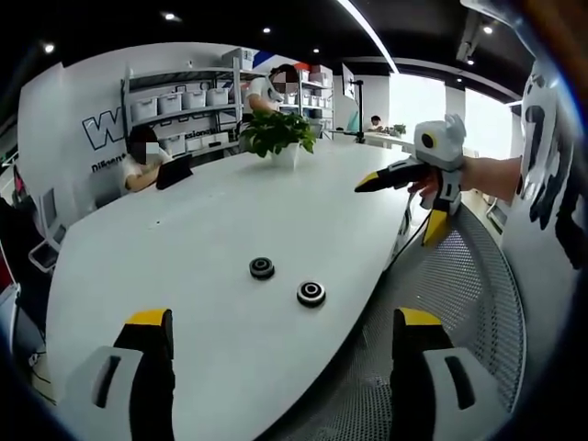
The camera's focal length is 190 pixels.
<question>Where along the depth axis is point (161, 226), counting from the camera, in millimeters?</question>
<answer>Somewhere near 496 millimeters.</answer>
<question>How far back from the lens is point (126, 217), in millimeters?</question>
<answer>Estimated at 564 millimeters.</answer>
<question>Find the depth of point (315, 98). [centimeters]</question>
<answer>The depth is 349.6 centimeters.</answer>
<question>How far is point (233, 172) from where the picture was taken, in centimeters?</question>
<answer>I'd say 93.0 centimeters.</answer>
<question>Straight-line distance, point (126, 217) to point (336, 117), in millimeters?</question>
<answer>Looks like 5577 millimeters.</answer>
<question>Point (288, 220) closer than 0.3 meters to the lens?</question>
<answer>No.</answer>
